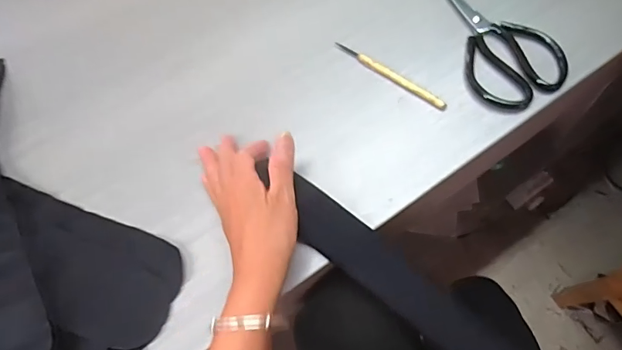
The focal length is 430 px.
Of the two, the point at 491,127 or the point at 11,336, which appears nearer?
the point at 11,336

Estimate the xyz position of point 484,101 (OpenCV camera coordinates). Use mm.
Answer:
(188, -80, 444)

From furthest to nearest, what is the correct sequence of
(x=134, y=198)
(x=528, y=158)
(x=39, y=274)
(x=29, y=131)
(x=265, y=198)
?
(x=528, y=158), (x=29, y=131), (x=134, y=198), (x=39, y=274), (x=265, y=198)

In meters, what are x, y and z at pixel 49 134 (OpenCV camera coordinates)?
(-0.278, -0.046, 0.514)

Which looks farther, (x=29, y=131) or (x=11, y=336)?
(x=29, y=131)

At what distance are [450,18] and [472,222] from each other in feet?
2.16

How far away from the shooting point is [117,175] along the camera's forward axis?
48.6 cm

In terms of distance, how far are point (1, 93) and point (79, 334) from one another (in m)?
0.30

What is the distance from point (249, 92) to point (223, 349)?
278mm

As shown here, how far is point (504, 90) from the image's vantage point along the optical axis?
0.44 m

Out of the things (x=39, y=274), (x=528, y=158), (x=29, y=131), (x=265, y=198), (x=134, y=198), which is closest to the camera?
(x=265, y=198)

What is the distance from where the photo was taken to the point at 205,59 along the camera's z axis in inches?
21.31

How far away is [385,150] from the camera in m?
0.45

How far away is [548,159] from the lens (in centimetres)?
90.4

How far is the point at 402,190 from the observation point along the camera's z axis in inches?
16.80

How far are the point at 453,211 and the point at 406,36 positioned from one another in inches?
19.60

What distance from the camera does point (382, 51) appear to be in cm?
49.7

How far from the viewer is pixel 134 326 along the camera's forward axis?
1.363ft

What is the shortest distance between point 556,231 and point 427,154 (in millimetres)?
801

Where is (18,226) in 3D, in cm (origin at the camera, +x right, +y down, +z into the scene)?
(-26.6, 4.6, 45.0)

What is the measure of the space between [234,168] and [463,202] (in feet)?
2.04

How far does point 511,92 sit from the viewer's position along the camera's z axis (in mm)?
438

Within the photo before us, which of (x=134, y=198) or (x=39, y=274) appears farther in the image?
(x=134, y=198)
